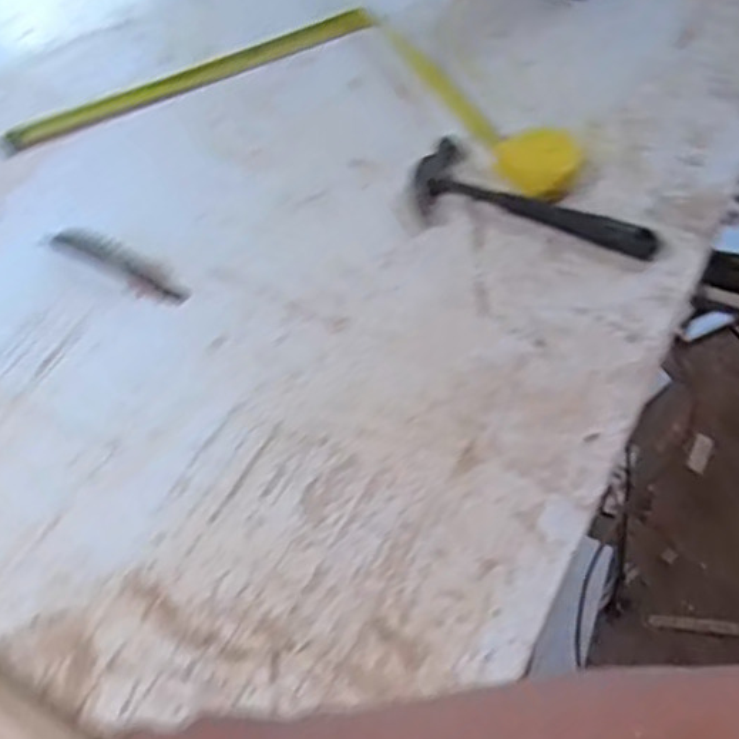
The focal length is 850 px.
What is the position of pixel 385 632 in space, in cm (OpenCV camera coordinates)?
(1.1, 19.2, 61.9)

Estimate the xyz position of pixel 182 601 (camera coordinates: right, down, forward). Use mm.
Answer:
(-139, 173, 628)

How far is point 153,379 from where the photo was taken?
0.737 metres

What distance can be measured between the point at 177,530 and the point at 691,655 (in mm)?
1022

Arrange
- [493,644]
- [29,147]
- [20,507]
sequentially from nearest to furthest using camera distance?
[493,644]
[20,507]
[29,147]

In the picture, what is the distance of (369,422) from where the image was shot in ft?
2.367

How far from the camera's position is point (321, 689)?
59.0 cm

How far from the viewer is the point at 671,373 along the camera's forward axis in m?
1.641

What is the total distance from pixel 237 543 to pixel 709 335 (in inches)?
51.43

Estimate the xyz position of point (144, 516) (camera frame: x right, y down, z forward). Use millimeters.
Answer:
(-178, 116, 669)

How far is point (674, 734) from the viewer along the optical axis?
0.311 metres

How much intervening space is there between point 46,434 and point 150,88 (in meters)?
0.462

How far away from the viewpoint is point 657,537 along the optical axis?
151.6 cm

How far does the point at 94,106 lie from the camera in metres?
0.960

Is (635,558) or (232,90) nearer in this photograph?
(232,90)

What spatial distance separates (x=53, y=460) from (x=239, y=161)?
1.261 ft

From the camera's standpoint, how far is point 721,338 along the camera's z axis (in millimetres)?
1691

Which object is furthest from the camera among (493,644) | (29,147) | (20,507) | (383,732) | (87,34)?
(87,34)

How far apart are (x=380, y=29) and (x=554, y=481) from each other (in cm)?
60.3

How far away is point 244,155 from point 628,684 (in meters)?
0.706

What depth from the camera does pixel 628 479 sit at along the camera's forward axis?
154.3 centimetres

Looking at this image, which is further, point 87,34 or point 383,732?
point 87,34

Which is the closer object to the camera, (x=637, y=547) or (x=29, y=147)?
(x=29, y=147)
